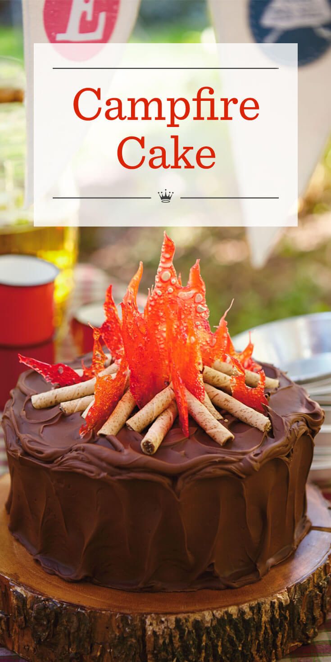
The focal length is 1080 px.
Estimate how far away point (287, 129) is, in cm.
86.9
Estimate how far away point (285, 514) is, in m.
0.779
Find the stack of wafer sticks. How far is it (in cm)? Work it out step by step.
Position in the image: (166, 406)
Endpoints: (35, 406), (277, 387)
Span in pixels = √((277 - 35)² + (406 - 387)²) = 243 px
Real span ≈ 17.4 cm
Depth = focal length × real span / span in pixels = 1080 × 17.4 / 243 = 77.3 cm
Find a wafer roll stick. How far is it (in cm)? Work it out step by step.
Position in the image: (67, 392)
Endpoints: (33, 405), (117, 369)
Span in pixels = √((117 - 33)² + (405 - 369)²) = 91 px
Real span ≈ 6.8 cm
Depth = focal length × real span / span in pixels = 1080 × 6.8 / 91 = 80.7 cm
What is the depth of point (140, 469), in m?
0.722
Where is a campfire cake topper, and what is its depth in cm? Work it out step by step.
Position in the image: (160, 366)
Endpoints: (22, 362), (277, 380)
Span in pixels = √((277 - 22)² + (380 - 362)²) = 256 px
Real span ≈ 18.5 cm
Depth = focal length × real span / span in pixels = 1080 × 18.5 / 256 = 78.0 cm
